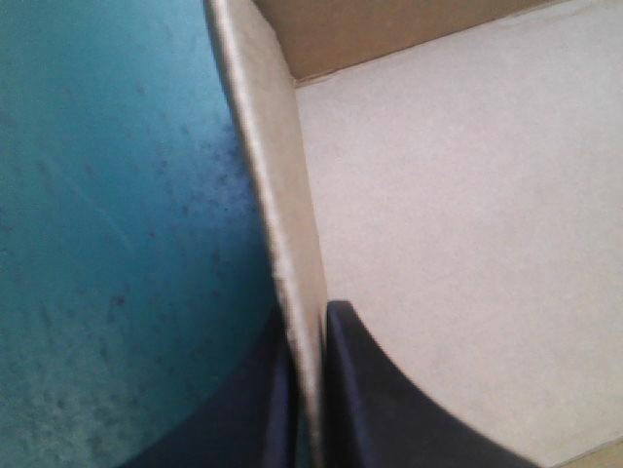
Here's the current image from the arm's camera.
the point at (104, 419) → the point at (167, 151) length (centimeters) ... 10.1
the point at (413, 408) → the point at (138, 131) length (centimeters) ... 14.8
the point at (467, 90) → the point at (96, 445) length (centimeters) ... 19.1
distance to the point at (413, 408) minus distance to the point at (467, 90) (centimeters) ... -11.3
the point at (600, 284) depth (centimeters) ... 18.7
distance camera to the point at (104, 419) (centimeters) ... 17.7
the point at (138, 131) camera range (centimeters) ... 18.2
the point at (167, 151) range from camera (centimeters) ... 18.3
